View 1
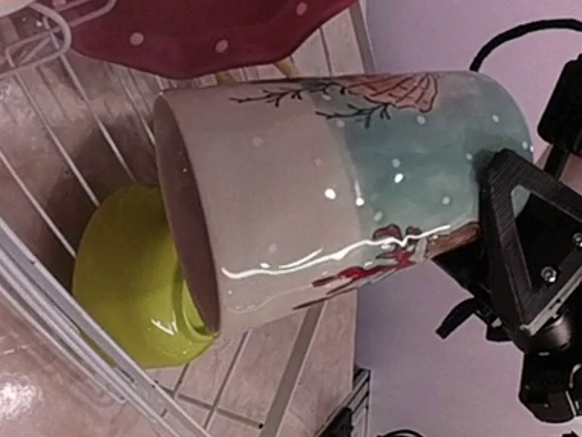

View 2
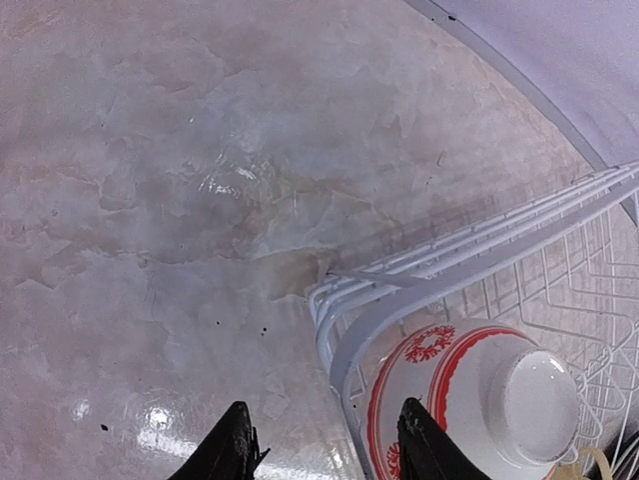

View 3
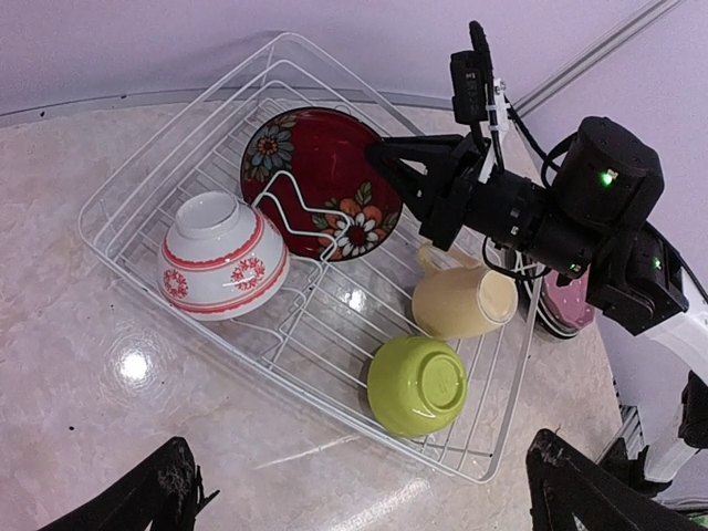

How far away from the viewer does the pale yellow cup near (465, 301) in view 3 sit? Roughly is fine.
roughly 370 mm
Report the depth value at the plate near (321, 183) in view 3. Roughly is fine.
roughly 346 mm
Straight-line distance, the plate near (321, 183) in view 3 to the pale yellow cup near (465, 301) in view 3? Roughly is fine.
roughly 177 mm
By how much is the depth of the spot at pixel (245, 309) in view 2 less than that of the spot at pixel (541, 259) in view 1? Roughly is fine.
29 mm
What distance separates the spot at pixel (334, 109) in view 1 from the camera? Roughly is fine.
roughly 176 mm
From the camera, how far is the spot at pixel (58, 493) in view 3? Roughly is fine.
roughly 227 mm
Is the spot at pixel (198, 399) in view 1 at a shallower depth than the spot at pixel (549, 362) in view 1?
no
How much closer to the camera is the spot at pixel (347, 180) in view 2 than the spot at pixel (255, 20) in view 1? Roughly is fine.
40 mm
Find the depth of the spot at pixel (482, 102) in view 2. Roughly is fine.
roughly 216 mm
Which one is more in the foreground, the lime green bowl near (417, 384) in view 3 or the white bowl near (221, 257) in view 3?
the white bowl
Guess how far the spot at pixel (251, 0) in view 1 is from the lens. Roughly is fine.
roughly 227 mm
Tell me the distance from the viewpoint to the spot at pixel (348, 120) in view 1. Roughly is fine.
roughly 176 mm
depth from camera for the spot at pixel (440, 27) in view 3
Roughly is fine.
roughly 471 mm
